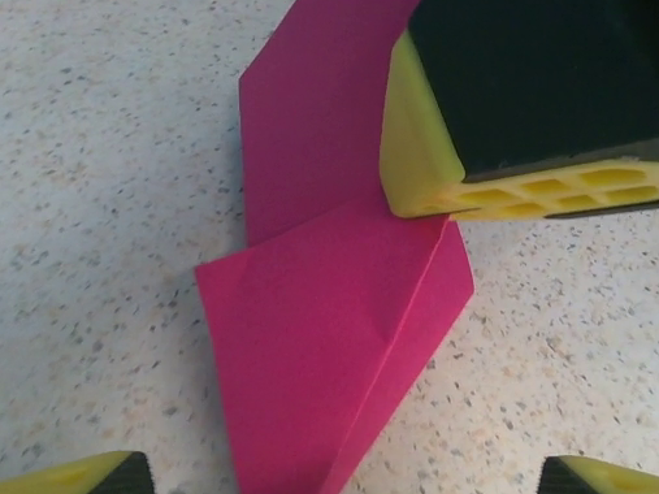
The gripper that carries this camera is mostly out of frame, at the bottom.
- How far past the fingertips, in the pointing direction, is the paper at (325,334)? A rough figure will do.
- about 5 cm
